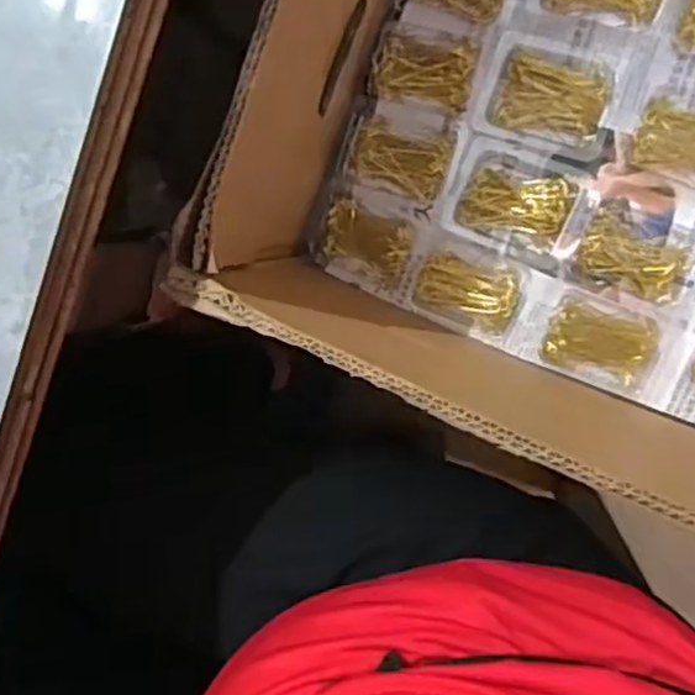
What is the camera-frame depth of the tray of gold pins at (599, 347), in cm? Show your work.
Edge pixels: (547, 325), (655, 356)
Real size across the view ≈ 8.0 cm
Size in pixels = √((655 - 547)² + (356 - 325)²) = 112 px
Focal length ≈ 750 px
Distance = focal length × real size / size in pixels = 750 × 8.0 / 112 = 53.6 cm
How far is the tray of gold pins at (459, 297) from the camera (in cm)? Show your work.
Edge pixels: (415, 276), (519, 306)
Real size across the view ≈ 8.1 cm
Size in pixels = √((519 - 415)² + (306 - 276)²) = 108 px
Distance = focal length × real size / size in pixels = 750 × 8.1 / 108 = 56.2 cm
